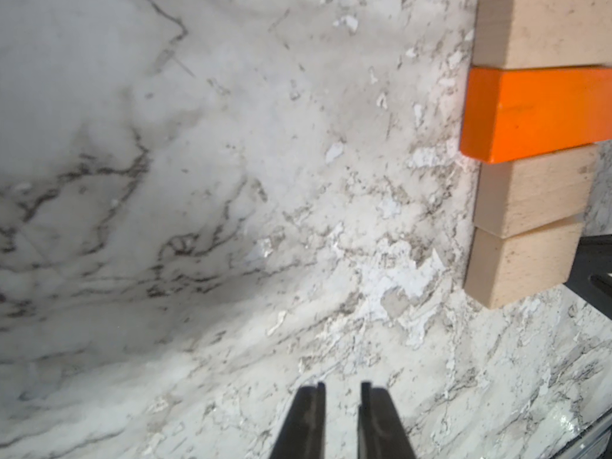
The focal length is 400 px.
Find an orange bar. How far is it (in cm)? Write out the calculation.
Pixel: (535, 111)
Edge pixels: (546, 69), (546, 152)
Span in pixels = 152 - 69 = 83 px
Real span ≈ 2.9 cm
Distance = focal length · real span / span in pixels = 400 · 2.9 / 83 = 14.0 cm
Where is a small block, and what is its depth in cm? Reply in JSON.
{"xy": [519, 265], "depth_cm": 15.8}
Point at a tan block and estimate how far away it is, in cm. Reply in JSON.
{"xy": [558, 16], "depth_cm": 13.2}
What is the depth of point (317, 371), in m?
0.14
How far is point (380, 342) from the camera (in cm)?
15.0
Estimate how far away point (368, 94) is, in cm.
11.6
